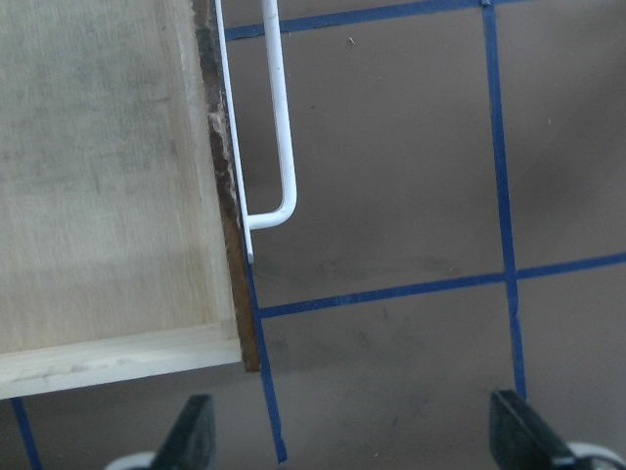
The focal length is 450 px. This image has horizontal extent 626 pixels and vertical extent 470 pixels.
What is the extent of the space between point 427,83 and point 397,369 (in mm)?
258

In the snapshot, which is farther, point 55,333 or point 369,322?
point 369,322

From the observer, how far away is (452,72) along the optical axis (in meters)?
0.383

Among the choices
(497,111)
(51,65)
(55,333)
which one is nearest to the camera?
(51,65)

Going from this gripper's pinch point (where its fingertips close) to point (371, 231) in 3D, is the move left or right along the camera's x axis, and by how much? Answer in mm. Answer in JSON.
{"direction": "right", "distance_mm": 38}

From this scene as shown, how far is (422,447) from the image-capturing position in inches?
17.27

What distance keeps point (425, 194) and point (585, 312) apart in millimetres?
189

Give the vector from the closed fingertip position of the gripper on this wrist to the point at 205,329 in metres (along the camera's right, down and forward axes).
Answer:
(-0.083, 0.002, 0.135)

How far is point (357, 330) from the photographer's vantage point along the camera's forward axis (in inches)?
16.47

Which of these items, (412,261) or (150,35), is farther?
(412,261)

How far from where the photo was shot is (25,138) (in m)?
0.271

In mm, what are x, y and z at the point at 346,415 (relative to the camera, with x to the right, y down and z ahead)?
(31, 170, 432)

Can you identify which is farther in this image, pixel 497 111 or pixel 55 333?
pixel 497 111

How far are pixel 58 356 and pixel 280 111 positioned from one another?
7.85 inches

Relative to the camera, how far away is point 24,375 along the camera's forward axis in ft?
0.832

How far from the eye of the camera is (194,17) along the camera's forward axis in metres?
0.214

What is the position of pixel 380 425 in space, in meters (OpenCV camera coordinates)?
(0.064, 0.180, 0.434)

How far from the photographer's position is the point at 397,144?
39.2 centimetres

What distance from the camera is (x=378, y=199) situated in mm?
399

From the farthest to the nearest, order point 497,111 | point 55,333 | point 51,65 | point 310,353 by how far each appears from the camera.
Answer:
point 310,353 → point 497,111 → point 55,333 → point 51,65

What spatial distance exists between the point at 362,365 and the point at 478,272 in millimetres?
137

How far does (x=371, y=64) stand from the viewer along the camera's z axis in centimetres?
38.1

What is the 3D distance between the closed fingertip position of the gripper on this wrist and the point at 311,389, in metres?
0.281

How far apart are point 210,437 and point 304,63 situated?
318 mm

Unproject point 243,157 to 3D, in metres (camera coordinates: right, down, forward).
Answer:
(-0.062, -0.069, 0.393)

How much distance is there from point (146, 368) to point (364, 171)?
0.236 m

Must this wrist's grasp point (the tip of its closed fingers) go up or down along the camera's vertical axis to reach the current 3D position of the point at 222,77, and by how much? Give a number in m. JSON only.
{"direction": "up", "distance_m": 0.141}
